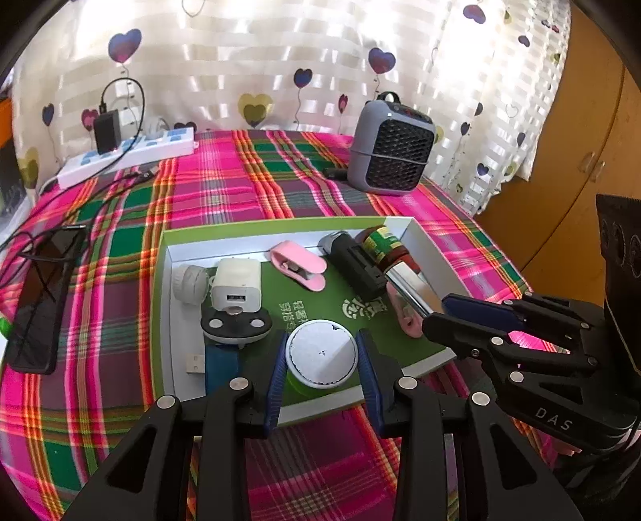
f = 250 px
Grasp planning: width of the white USB charger, in centimetres?
Around 3.2 centimeters.
camera to the black disc distance pls
Answer in centimetres.
Around 14.3 centimeters.
Pick the nearer of the shiny silver bar and the pink clip.
The shiny silver bar.
Roughly how far is the white lid near x=322, y=355 from the shiny silver bar near x=408, y=285 in the actual scene, in centimetres?
Around 7.5 centimeters.
